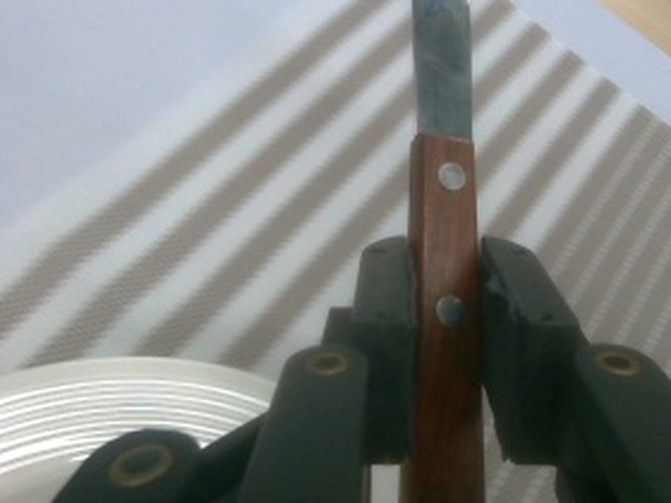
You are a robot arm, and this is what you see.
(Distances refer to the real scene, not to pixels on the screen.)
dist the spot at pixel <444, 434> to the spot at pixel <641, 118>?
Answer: About 23.8 cm.
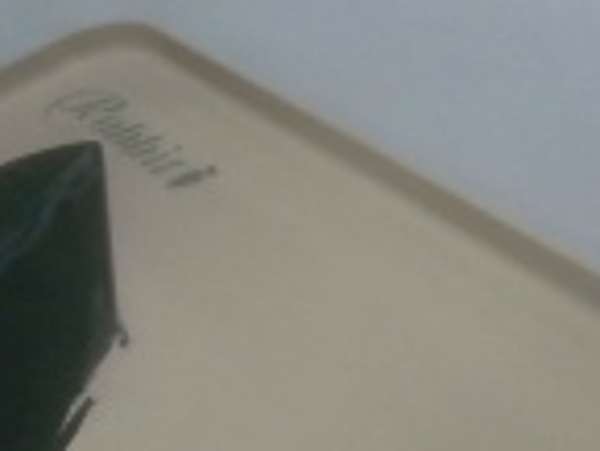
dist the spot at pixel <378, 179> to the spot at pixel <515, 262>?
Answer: About 6.4 cm.
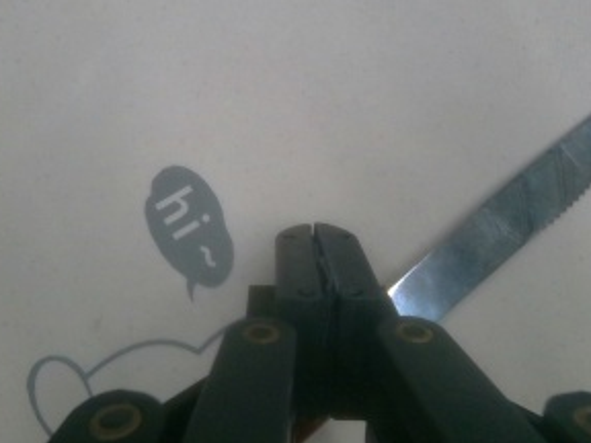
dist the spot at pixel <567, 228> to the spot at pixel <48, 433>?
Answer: About 14.5 cm.
